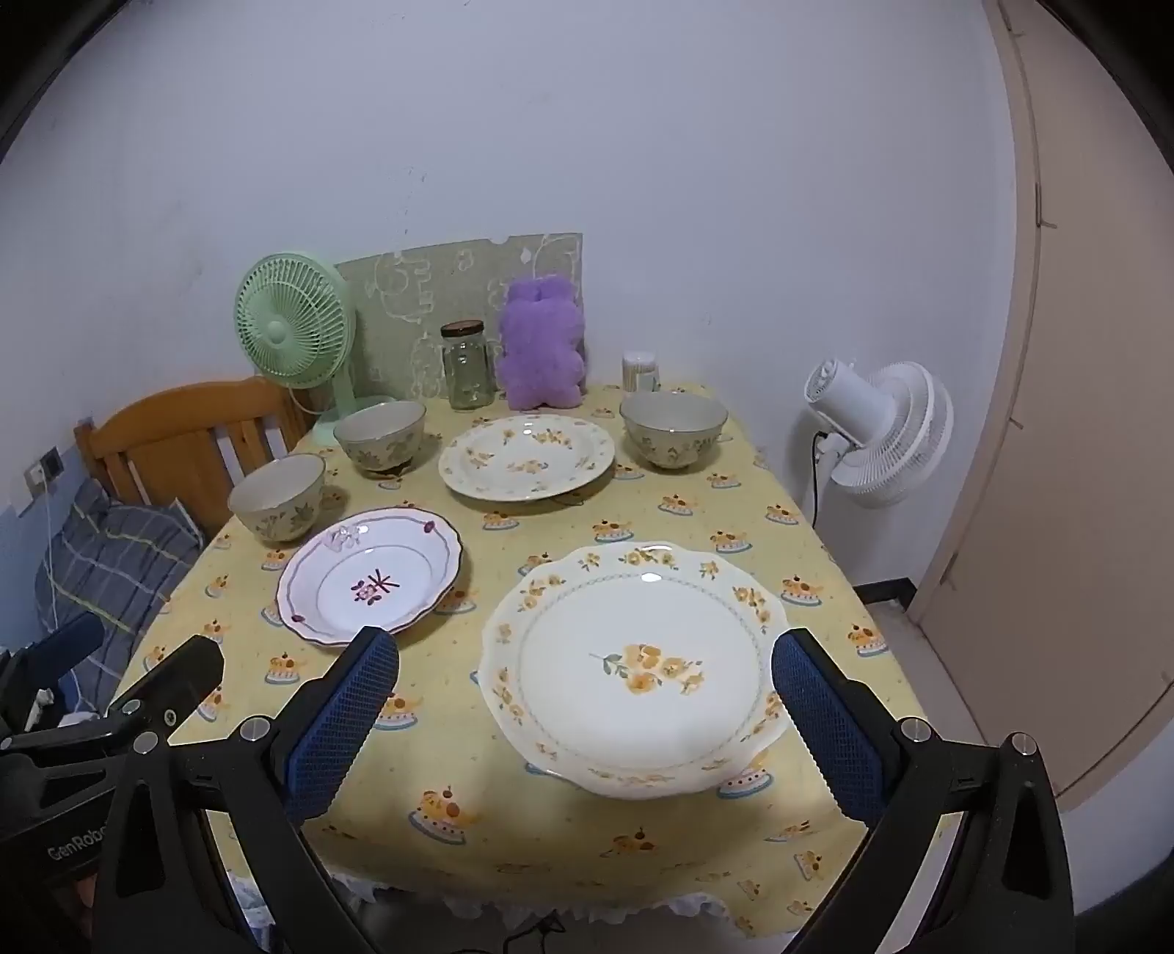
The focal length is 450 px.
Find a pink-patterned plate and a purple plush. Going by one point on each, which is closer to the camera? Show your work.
Pink-patterned plate: at (381, 568), depth ≈ 39.2 cm
Purple plush: at (540, 365), depth ≈ 66.8 cm
Comparison: 39.2 < 66.8
Closer: pink-patterned plate
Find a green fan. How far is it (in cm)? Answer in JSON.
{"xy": [295, 310], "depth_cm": 48.0}
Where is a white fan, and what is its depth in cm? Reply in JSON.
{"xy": [890, 422], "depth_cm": 63.6}
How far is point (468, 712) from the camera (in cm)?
27.5
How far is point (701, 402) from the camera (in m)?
0.549
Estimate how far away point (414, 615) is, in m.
0.310
